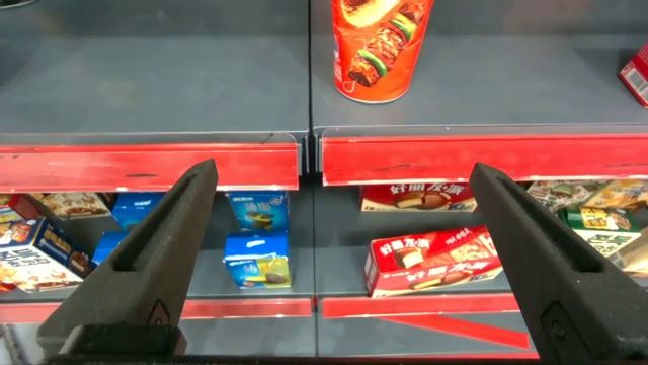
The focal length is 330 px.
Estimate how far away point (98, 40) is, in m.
0.344
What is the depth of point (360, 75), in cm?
28.5
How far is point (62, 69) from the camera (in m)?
0.318
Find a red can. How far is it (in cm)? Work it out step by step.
Position in the image: (380, 51)
Edges: (336, 51), (419, 51)
Span in pixels = 419 − 336 = 83 px
Real span ≈ 7.2 cm
Distance = focal length × real span / span in pixels = 330 × 7.2 / 83 = 28.6 cm
